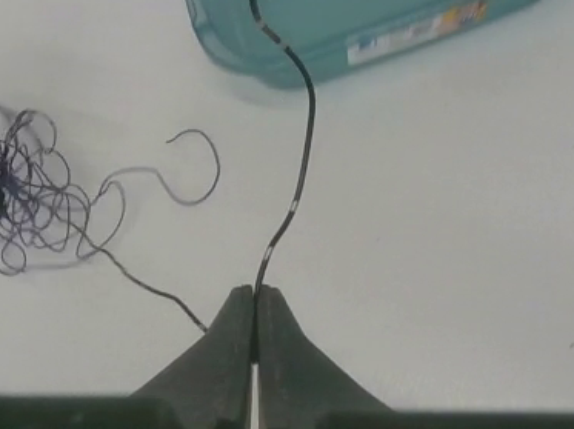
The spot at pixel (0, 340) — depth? ~56.3 cm
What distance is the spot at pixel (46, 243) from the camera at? ~59.3 cm
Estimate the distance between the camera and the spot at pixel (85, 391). ~52.2 cm
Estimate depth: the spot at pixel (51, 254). ~58.6 cm
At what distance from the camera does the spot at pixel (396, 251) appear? ~50.8 cm
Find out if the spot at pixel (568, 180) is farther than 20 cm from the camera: yes
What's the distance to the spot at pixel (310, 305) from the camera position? ~50.7 cm
